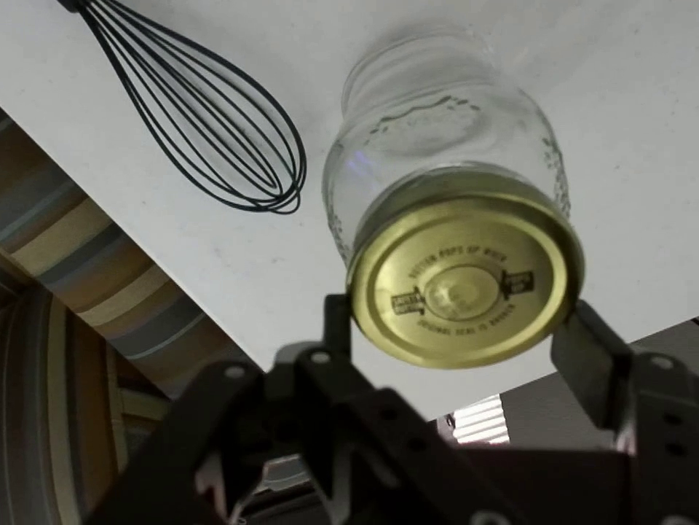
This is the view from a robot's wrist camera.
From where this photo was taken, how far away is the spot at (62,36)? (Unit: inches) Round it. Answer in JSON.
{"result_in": 11}
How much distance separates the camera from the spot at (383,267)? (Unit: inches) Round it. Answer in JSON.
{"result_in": 6}
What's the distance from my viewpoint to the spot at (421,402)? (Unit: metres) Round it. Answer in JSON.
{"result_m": 0.43}
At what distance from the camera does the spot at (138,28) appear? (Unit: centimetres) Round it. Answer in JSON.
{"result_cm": 27}
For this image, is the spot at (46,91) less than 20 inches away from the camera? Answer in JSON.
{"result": true}
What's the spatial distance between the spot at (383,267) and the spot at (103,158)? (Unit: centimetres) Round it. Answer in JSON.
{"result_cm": 24}
